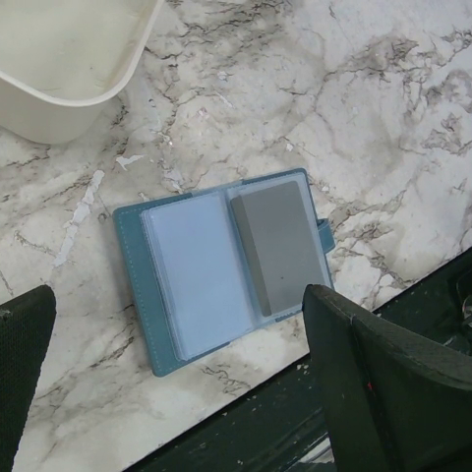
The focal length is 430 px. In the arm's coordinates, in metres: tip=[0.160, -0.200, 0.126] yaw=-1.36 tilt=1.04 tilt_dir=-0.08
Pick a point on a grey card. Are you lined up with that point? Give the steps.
Grey card: at (280, 241)
Spot straight below the gripper: (98, 290)
Error right in the image ≈ 0.123 m
Error up in the image ≈ 0.034 m
Image right, in the arm's axes = (cos(yaw), sin(yaw)) = (cos(-1.36), sin(-1.36)) = (0.209, -0.978)
Image up, in the arm's axes = (-sin(yaw), cos(yaw)) = (0.978, 0.209)
Move = error right × image right + error up × image up = 0.123 × (0.209, -0.978) + 0.034 × (0.978, 0.209) = (0.059, -0.113) m
Target = tip + move = (0.160, -0.200) + (0.059, -0.113) = (0.219, -0.313) m
Distance to move = √(0.059² + (-0.113)²) = 0.127 m
Lined up (within 0.02 m)? 0.127 ≥ 0.02, so no
